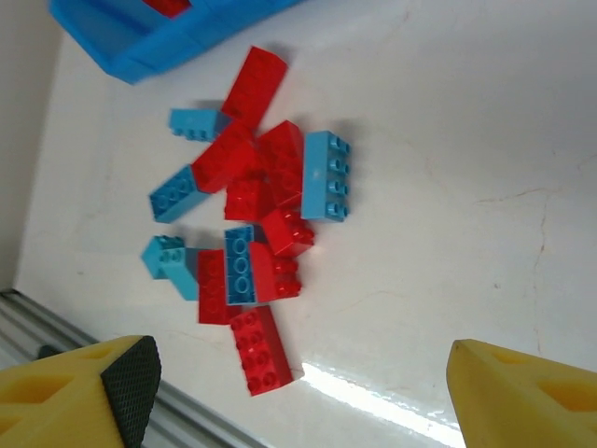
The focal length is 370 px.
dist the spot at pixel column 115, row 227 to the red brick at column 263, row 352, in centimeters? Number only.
26.4

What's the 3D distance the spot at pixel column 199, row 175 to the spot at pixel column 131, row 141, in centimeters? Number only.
15.6

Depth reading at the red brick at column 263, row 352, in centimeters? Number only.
28.6

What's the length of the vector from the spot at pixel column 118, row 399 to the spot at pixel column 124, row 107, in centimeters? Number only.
45.8

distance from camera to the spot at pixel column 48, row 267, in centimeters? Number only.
51.7

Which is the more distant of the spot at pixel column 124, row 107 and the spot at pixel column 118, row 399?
spot at pixel column 124, row 107

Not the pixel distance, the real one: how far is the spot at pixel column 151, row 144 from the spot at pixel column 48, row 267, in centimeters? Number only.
26.0

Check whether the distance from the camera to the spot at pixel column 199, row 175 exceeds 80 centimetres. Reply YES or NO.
NO

